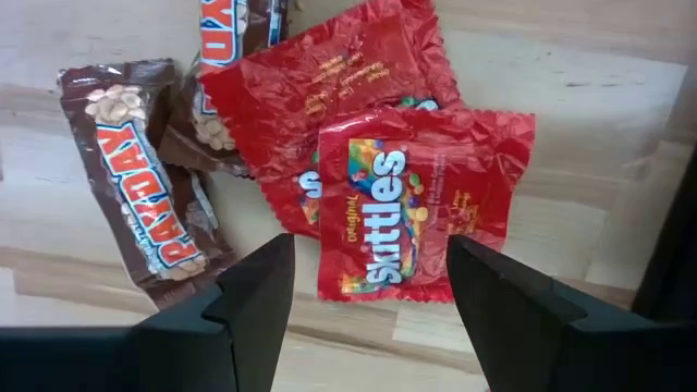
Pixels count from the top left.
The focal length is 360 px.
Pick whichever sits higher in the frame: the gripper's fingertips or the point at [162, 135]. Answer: the point at [162, 135]
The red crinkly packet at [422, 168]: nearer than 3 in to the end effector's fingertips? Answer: yes
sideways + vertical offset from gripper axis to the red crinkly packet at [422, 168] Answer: right: 0.6 in / up: 0.8 in
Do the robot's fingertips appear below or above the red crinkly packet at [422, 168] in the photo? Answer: below
